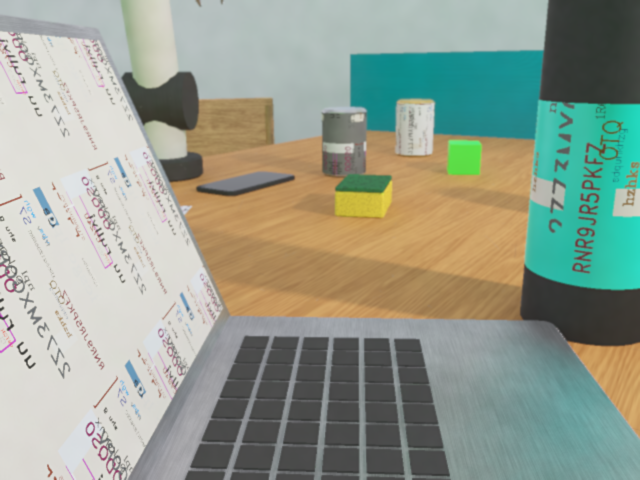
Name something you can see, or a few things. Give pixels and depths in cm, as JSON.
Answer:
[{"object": "sponge", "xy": [363, 196], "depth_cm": 71.9}, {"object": "phone", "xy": [245, 183], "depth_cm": 90.5}]

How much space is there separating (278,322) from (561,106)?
22.8 centimetres

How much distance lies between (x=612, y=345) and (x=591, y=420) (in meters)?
0.119

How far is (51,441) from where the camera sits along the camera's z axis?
20.5 cm

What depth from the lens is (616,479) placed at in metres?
0.249

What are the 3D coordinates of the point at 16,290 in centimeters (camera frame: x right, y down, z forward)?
(-10.9, 1.8, 21.5)

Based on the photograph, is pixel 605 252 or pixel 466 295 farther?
pixel 466 295

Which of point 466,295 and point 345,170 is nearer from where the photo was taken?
point 466,295

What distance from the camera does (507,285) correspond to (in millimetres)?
502

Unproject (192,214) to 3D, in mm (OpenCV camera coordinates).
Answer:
(-161, -32, 753)

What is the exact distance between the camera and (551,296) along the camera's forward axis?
1.317 ft

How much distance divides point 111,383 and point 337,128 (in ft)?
2.487

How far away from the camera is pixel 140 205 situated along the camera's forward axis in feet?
1.111

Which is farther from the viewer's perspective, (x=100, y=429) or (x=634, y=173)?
(x=634, y=173)

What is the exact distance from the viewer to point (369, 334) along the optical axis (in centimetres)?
38.5

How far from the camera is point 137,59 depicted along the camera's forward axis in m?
0.919

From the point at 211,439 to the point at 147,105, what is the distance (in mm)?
760

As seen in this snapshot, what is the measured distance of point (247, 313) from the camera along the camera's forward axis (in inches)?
17.72
